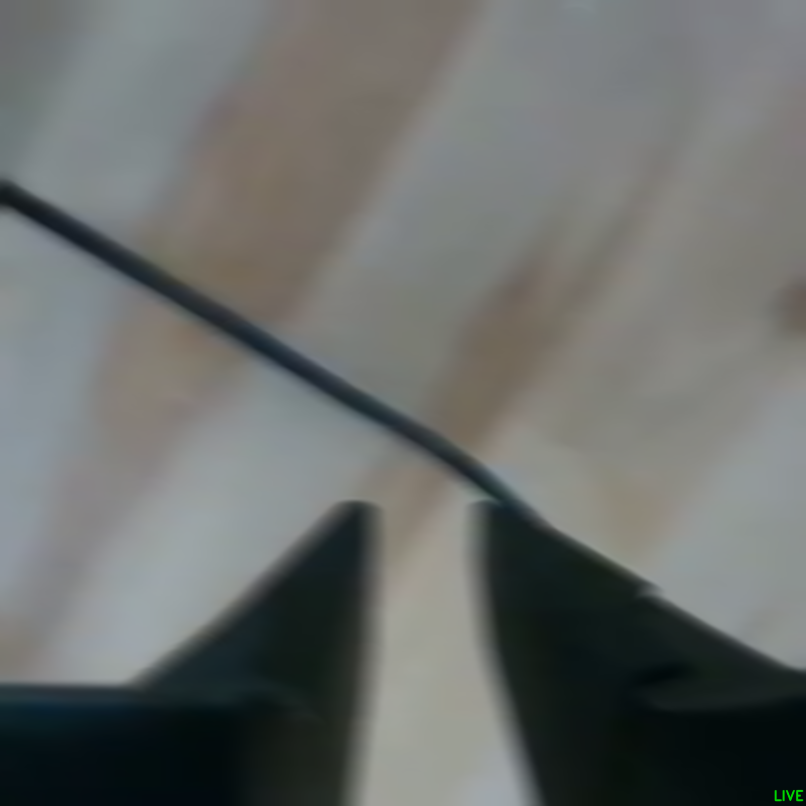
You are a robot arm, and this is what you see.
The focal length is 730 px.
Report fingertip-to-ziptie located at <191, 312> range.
approx. 5.3 centimetres
